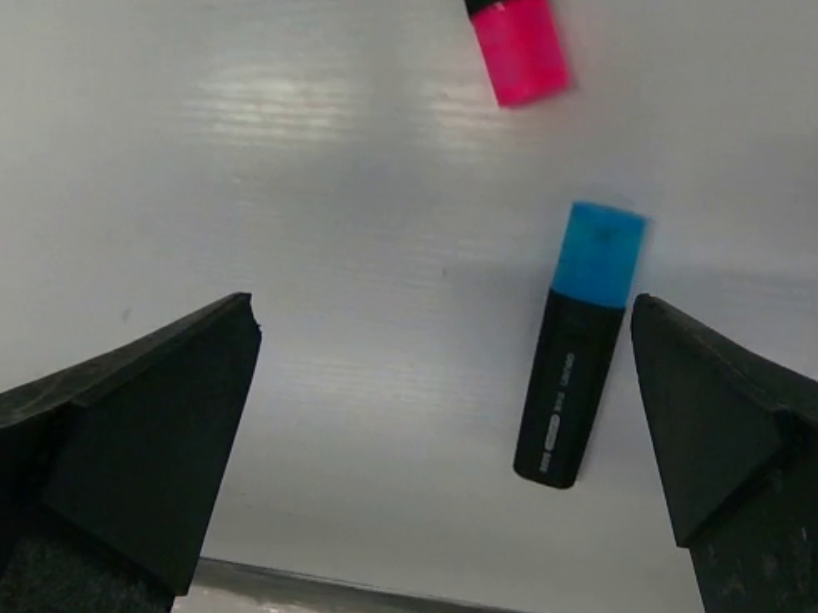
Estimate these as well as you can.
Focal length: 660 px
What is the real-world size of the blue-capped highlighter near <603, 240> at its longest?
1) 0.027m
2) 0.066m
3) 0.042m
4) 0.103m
4) 0.103m
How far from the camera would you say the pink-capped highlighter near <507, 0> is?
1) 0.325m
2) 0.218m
2) 0.218m
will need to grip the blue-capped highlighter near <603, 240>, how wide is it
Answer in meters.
0.025m.
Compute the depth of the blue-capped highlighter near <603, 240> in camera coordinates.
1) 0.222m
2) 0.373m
1) 0.222m
